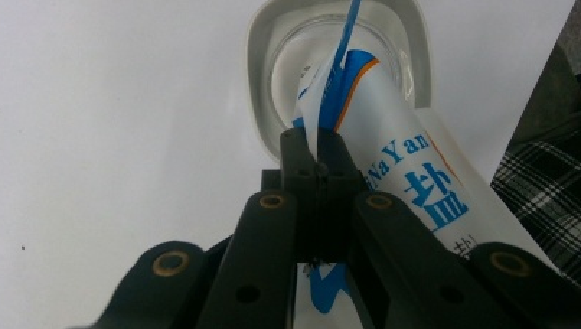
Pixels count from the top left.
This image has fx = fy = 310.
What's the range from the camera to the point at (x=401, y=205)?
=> Depth: 78 mm.
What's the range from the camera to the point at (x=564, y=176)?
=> Depth: 283 mm.
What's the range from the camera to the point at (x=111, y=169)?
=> Depth: 241 mm.
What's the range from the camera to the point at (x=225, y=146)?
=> Depth: 235 mm.
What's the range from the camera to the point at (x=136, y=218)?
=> Depth: 245 mm.
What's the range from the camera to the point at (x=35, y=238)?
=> Depth: 251 mm.
